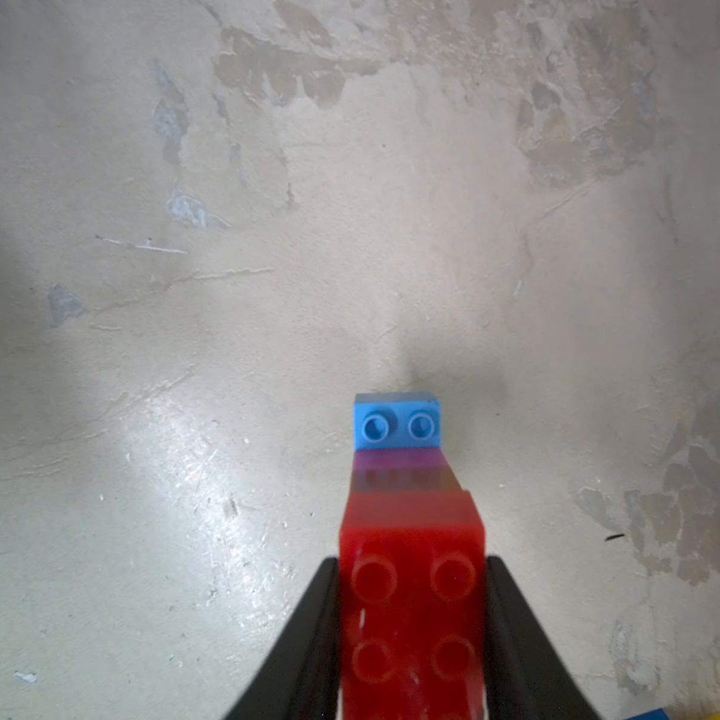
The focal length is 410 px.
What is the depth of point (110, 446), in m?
0.193
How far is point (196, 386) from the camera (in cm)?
19.5
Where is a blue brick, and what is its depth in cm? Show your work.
Location: (394, 418)
Endpoints: (353, 422), (440, 420)
Size in pixels = sqrt((440 - 353)^2 + (422 - 420)^2) = 87 px
Real size: about 3.1 cm
Depth = focal length * real size / size in pixels = 410 * 3.1 / 87 = 14.6 cm
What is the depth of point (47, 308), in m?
0.186
